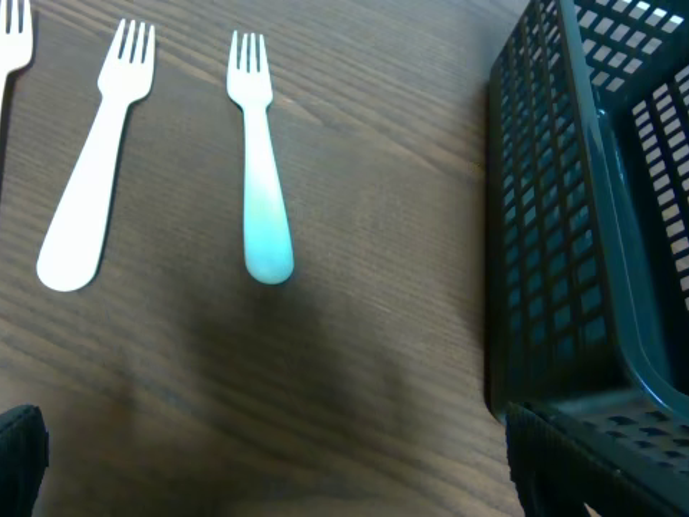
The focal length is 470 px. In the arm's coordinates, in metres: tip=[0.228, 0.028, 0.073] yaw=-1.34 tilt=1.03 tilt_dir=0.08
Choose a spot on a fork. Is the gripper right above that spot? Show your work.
Fork: pixel (73, 241)
Going straight down, the gripper lands at: (221, 476)
Offset right in the picture ~ -0.071 m
Offset up in the picture ~ 0.088 m
Picture right, in the arm's axes = (cos(yaw), sin(yaw)) = (cos(-1.34), sin(-1.34)) = (0.229, -0.973)
Picture up, in the arm's axes = (-sin(yaw), cos(yaw)) = (0.973, 0.229)
Move = offset right * picture right + offset up * picture up = -0.071 * (0.229, -0.973) + 0.088 * (0.973, 0.229) = (0.069, 0.089) m
Goal = tip + move = (0.228, 0.028) + (0.069, 0.089) = (0.297, 0.117) m
Distance to move = sqrt(0.069**2 + 0.089**2) = 0.113 m
Lined up (within 0.02 m)? 0.113 >= 0.02, so no
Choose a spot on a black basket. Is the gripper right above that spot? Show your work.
Black basket: pixel (572, 358)
Going straight down, the gripper lands at: (221, 476)
Offset right in the picture ~ 0.106 m
Offset up in the picture ~ 0.034 m
Picture right, in the arm's axes = (cos(yaw), sin(yaw)) = (cos(-1.34), sin(-1.34)) = (0.229, -0.973)
Picture up, in the arm's axes = (-sin(yaw), cos(yaw)) = (0.973, 0.229)
Move = offset right * picture right + offset up * picture up = 0.106 * (0.229, -0.973) + 0.034 * (0.973, 0.229) = (0.057, -0.095) m
Goal = tip + move = (0.228, 0.028) + (0.057, -0.095) = (0.285, -0.067) m
Distance to move = sqrt(0.057**2 + (-0.095)**2) = 0.111 m
Lined up (within 0.02 m)? 0.111 >= 0.02, so no
